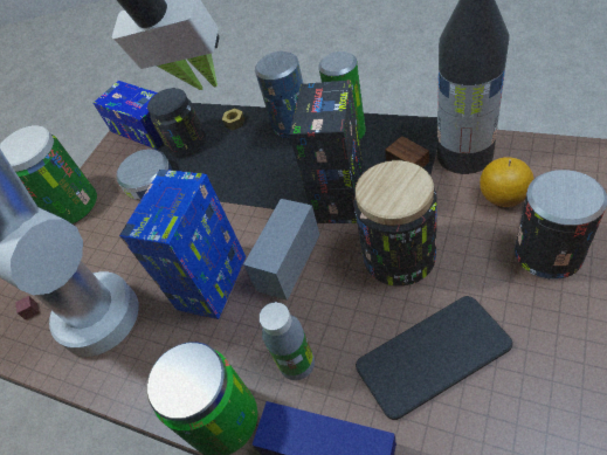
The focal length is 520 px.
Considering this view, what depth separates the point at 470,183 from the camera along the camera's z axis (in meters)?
0.713

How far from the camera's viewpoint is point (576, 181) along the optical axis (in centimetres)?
54.7

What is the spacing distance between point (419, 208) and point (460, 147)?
0.197 metres

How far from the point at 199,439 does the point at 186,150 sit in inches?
19.22

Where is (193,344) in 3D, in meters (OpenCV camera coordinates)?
(-0.108, 0.114, 0.503)

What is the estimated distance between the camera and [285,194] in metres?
0.764

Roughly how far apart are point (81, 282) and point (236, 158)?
329 millimetres

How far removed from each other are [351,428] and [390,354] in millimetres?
101

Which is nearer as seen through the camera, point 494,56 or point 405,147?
point 494,56

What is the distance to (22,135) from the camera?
0.743 metres

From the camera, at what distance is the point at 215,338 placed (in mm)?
639

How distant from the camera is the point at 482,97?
0.622m

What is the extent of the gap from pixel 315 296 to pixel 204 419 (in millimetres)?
225

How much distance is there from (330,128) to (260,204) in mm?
216

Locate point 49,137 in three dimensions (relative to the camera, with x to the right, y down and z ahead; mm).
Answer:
(-364, -129, 732)

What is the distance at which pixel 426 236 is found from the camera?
569mm

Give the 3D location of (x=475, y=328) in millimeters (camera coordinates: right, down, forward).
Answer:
(189, 111, 577)

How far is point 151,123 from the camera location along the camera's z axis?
0.853m

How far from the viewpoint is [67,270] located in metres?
0.560
